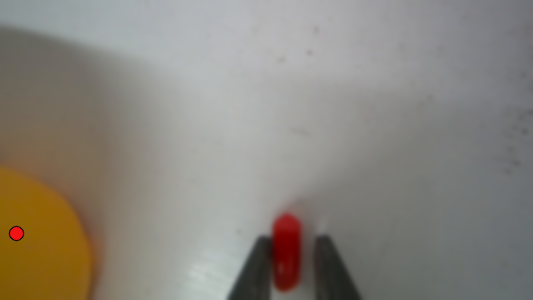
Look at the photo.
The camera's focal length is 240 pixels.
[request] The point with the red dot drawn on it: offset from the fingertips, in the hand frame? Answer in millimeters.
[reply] 103 mm to the left, 11 mm up, 3 mm back
